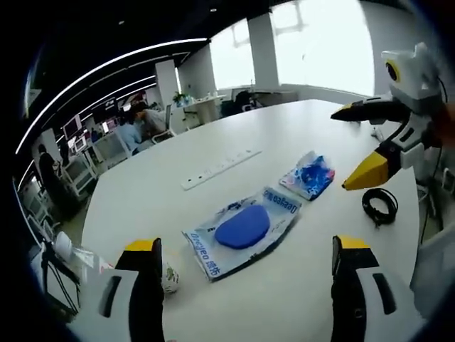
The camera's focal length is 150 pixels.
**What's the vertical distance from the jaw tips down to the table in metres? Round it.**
0.13m

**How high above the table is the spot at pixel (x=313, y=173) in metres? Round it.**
0.02m

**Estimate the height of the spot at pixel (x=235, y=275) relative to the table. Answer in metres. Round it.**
0.00m

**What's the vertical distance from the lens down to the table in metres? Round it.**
0.24m

